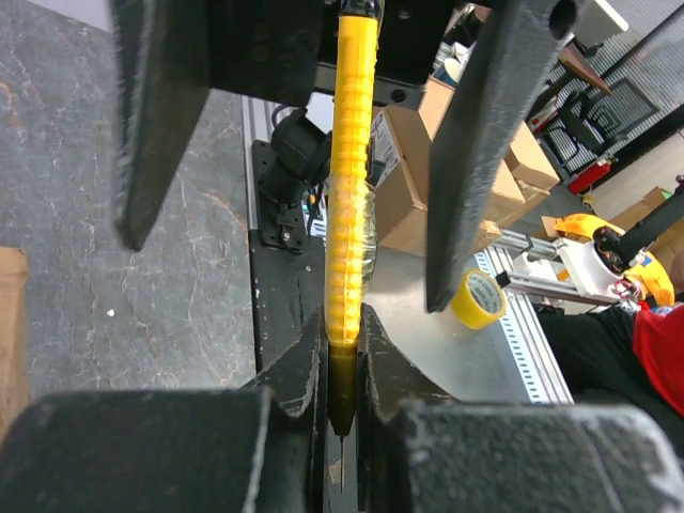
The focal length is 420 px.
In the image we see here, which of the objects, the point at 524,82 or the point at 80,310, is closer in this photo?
the point at 524,82

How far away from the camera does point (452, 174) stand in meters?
0.119

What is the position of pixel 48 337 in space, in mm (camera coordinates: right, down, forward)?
(-274, 72, 378)

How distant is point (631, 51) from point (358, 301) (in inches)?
188.17

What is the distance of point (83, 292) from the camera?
41.5cm

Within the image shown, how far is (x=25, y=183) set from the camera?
0.441 metres

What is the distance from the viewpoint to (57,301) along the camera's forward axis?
39.7 cm

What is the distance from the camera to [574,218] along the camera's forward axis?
2.512 metres

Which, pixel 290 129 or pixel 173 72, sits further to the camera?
pixel 290 129

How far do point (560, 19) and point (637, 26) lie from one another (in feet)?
15.874

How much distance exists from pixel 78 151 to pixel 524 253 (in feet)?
2.749

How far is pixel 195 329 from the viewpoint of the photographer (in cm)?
45.5

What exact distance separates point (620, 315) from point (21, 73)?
1.223m

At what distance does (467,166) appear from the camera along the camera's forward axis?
109mm

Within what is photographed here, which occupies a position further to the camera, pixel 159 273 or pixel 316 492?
pixel 159 273

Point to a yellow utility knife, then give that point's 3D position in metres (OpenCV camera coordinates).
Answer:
[353,159], at (0.001, -0.024, 0.103)

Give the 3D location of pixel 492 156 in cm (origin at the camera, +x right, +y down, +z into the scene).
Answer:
(3.7, -2.6, 10.8)

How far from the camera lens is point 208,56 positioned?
144mm
